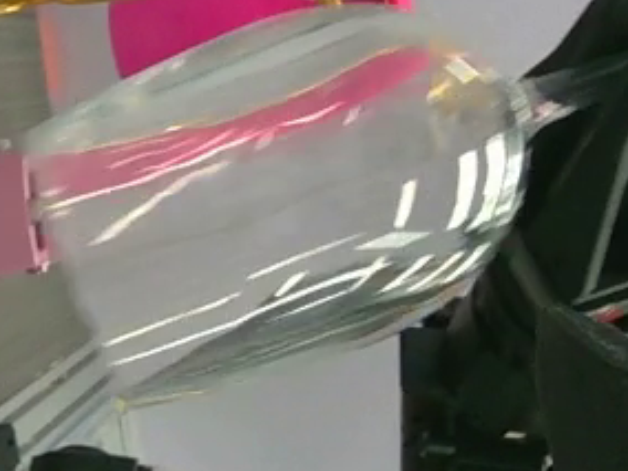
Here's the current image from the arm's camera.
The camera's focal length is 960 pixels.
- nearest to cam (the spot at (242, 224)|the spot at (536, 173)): The spot at (242, 224)
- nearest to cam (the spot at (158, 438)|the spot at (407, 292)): The spot at (407, 292)
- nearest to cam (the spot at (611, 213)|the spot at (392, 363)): The spot at (611, 213)
